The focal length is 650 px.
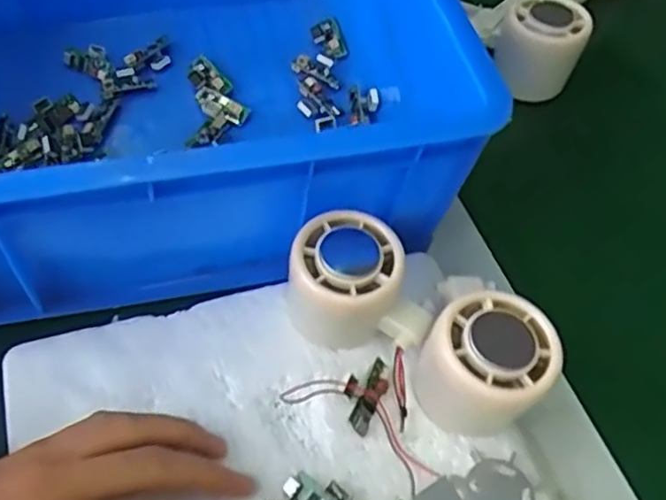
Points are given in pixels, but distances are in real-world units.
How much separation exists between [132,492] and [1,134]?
257 mm

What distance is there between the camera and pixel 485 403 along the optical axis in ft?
0.981

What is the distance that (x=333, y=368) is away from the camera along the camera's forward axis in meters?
0.345

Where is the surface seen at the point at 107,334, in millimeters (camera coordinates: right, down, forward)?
(-125, 47, 344)

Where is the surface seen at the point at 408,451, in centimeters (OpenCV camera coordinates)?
(3.5, 9.9, 32.7)

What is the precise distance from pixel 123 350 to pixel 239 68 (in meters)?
0.225

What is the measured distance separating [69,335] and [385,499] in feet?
0.607

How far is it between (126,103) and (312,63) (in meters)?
0.133

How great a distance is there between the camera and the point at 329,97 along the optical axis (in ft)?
1.470

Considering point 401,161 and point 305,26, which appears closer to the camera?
point 401,161

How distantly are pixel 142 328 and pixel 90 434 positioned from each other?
7.8 cm

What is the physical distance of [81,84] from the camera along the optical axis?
0.437m

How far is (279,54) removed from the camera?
18.12 inches

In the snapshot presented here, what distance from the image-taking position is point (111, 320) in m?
0.349

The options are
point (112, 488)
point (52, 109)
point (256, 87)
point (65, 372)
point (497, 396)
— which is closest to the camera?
point (112, 488)

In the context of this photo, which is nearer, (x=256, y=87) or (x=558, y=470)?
(x=558, y=470)

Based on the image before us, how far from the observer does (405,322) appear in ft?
1.090

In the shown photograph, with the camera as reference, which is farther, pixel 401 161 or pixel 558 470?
pixel 558 470

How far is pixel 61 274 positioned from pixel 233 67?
201 millimetres

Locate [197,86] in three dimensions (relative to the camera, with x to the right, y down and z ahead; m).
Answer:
(-0.094, -0.113, 0.437)

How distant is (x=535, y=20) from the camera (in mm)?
466

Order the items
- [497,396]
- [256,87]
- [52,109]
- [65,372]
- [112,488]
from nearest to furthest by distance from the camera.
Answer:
[112,488]
[497,396]
[65,372]
[52,109]
[256,87]

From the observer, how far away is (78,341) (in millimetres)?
340
